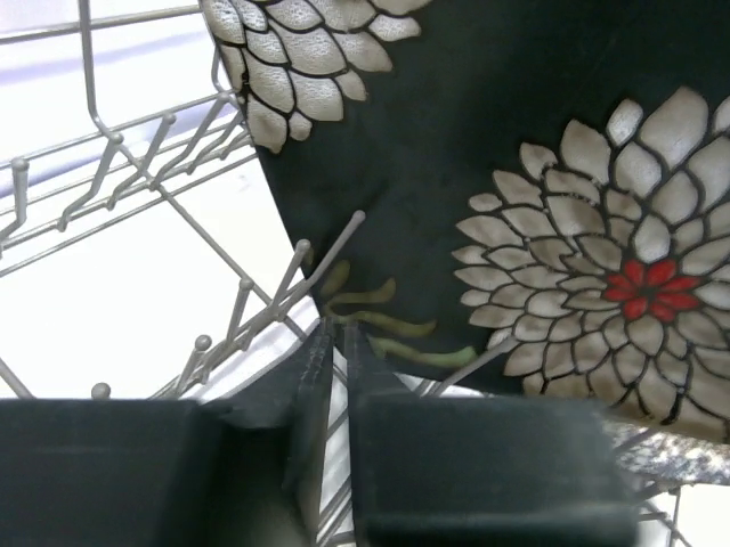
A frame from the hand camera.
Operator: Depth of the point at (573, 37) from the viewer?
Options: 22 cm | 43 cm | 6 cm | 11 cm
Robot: 11 cm
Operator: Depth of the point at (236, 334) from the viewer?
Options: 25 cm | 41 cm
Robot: 25 cm
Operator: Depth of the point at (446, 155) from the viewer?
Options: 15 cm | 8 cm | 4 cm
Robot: 15 cm
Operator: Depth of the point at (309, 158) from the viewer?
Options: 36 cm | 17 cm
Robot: 17 cm
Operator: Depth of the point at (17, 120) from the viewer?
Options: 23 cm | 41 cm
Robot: 23 cm
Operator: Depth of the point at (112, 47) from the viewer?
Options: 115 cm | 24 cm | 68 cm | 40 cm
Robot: 24 cm
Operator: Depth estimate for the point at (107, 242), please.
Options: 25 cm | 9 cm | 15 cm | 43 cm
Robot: 25 cm
